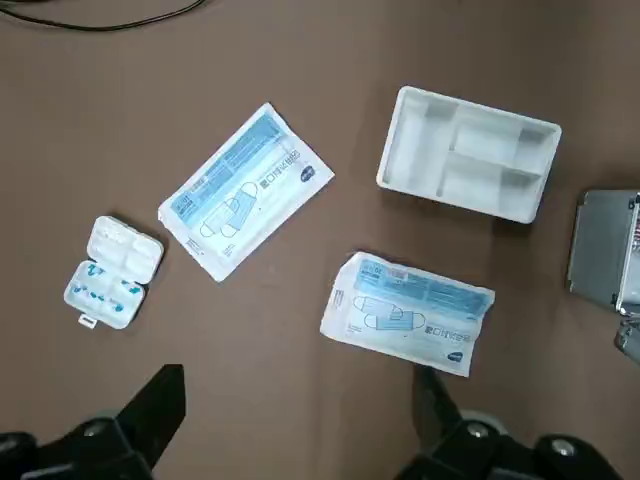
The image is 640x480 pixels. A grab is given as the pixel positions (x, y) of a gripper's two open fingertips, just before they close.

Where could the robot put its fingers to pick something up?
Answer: [[472, 125], [479, 101]]

